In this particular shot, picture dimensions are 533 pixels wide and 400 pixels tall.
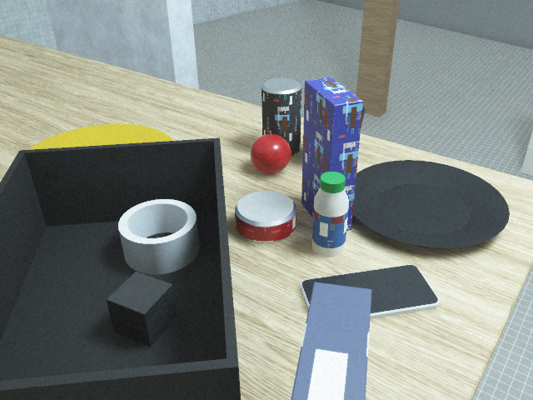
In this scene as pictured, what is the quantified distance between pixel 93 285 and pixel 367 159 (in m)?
0.493

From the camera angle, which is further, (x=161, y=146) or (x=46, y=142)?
(x=46, y=142)

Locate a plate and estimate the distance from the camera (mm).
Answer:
(429, 204), 771 mm

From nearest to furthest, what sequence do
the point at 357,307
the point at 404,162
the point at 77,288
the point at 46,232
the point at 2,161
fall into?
the point at 357,307 → the point at 77,288 → the point at 46,232 → the point at 404,162 → the point at 2,161

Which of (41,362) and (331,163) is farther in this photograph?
(331,163)

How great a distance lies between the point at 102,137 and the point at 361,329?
0.753 m

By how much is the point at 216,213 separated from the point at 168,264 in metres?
0.137

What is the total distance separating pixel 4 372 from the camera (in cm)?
53.1

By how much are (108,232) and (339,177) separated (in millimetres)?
328

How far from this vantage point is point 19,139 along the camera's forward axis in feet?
3.210

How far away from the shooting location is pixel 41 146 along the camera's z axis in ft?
2.999

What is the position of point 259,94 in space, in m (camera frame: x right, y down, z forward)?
(-0.040, -0.599, 2.989)

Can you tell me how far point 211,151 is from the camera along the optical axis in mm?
705

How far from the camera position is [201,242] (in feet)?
2.315

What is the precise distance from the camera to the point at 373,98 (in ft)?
8.794

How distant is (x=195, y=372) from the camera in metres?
0.386

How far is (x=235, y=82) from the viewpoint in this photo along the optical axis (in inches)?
124.39

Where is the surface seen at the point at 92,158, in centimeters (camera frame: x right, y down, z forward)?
(-23.0, -5.4, 69.1)
